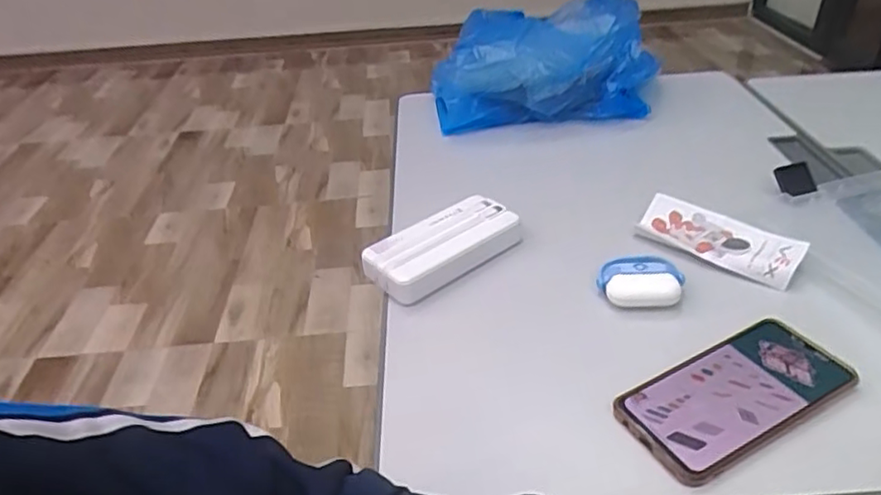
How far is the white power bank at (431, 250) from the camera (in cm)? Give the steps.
Opposite edges: (375, 283), (515, 213)
Physical size parallel to the image plane ≈ 14.5 cm
Size in the image = √((515 − 375)² + (283 − 213)²) = 157 px
Focal length ≈ 620 px
Depth = focal length × physical size ÷ size in the image = 620 × 14.5 ÷ 157 = 57.3 cm
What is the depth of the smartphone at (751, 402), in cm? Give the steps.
Opposite edges: (648, 450), (816, 343)
Physical size parallel to the image plane ≈ 13.8 cm
Size in the image = √((816 − 648)² + (450 − 343)²) = 199 px
Depth = focal length × physical size ÷ size in the image = 620 × 13.8 ÷ 199 = 43.0 cm
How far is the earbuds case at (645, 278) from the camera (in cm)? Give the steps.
Opposite edges: (596, 283), (684, 281)
Physical size parallel to the image plane ≈ 7.4 cm
Size in the image = √((684 − 596)² + (283 − 281)²) = 88 px
Depth = focal length × physical size ÷ size in the image = 620 × 7.4 ÷ 88 = 52.1 cm
